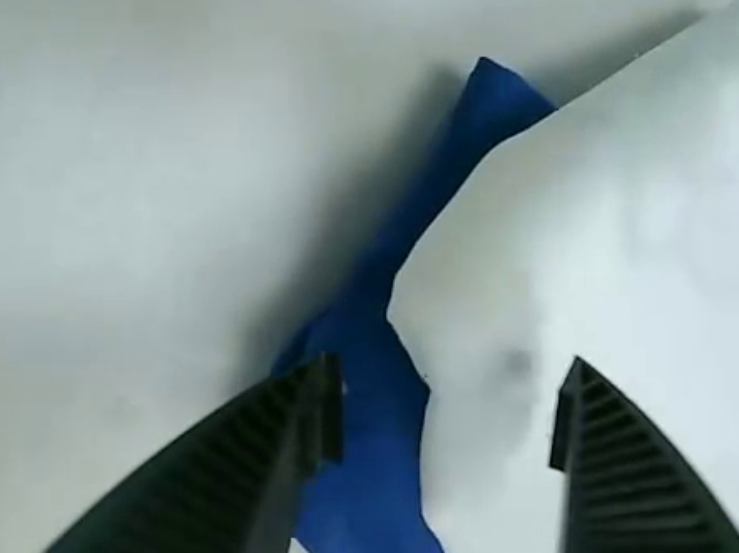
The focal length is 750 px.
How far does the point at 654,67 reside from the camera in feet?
0.55

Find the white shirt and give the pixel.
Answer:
(672, 286)

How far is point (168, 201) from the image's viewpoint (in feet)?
0.61

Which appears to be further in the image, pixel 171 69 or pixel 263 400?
pixel 171 69

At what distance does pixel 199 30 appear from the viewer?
17.9 cm

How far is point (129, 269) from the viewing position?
0.624 ft

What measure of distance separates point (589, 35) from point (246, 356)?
119 millimetres

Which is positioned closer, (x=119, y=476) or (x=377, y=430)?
(x=377, y=430)

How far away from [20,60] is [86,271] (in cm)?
5.1

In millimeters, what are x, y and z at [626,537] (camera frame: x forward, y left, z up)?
(88, -30, -30)

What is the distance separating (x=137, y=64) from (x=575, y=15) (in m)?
0.11

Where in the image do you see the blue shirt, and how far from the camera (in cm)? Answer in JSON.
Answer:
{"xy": [382, 421], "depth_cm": 17.1}

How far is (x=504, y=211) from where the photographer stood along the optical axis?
149 mm

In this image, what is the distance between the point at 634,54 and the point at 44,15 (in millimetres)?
142

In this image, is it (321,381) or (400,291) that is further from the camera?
(400,291)

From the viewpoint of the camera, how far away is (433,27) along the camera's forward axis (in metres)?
0.18

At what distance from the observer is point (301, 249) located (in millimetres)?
193

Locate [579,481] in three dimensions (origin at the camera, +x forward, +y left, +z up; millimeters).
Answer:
(99, -28, -27)

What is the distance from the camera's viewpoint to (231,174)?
187 millimetres
